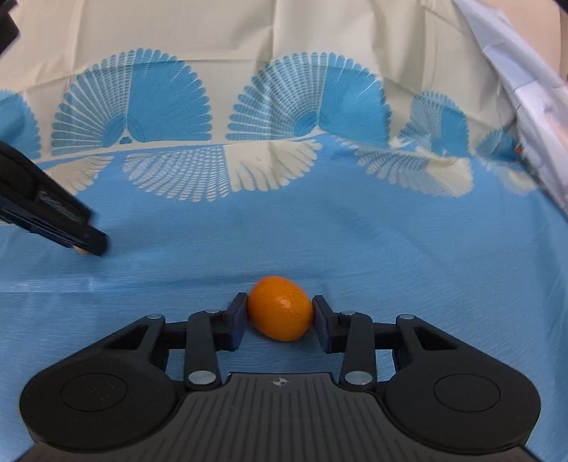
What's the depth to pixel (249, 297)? 132 mm
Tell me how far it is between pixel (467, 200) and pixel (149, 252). 379 mm
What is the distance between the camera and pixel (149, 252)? 185 mm
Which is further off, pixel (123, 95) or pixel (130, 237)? pixel (123, 95)
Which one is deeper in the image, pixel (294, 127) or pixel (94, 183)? pixel (294, 127)
